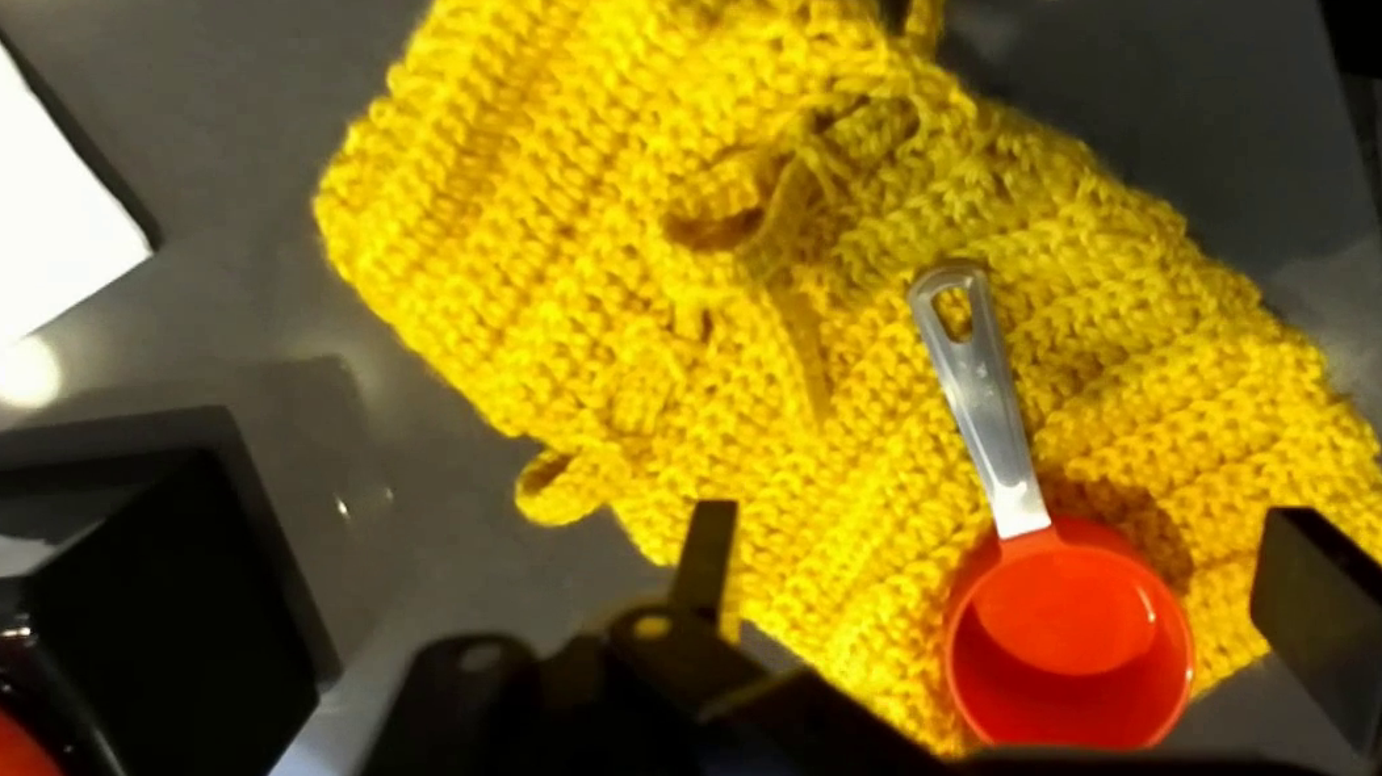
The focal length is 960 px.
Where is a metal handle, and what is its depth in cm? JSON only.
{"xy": [974, 372], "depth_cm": 24.2}
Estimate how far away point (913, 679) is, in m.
0.266
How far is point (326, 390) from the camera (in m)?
0.283
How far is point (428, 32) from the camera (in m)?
0.220
